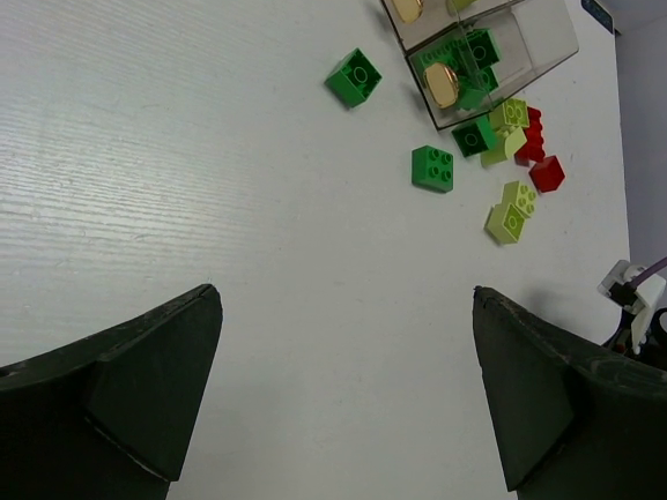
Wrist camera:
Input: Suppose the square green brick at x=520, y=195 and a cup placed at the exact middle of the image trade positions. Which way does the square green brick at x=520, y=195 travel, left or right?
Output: left
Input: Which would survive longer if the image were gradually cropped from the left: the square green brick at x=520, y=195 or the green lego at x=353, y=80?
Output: the square green brick
